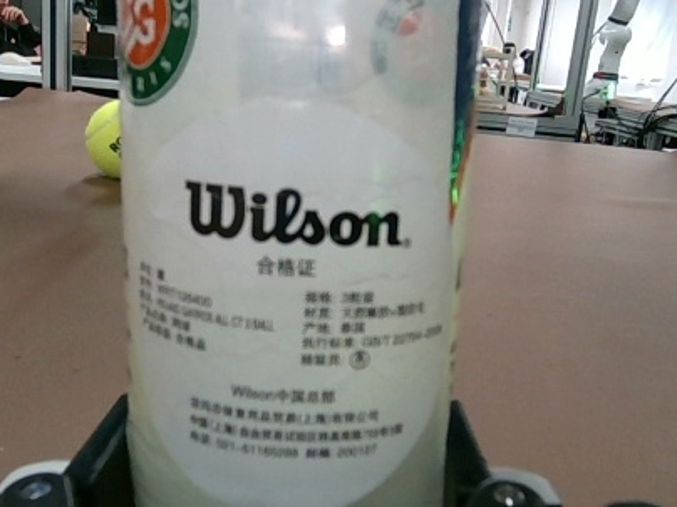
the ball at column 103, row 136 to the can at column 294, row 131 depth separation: 0.431 metres
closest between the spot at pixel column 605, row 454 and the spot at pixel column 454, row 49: The spot at pixel column 454, row 49
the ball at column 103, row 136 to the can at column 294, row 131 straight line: 0.476 metres
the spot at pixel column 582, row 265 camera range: 0.439 metres
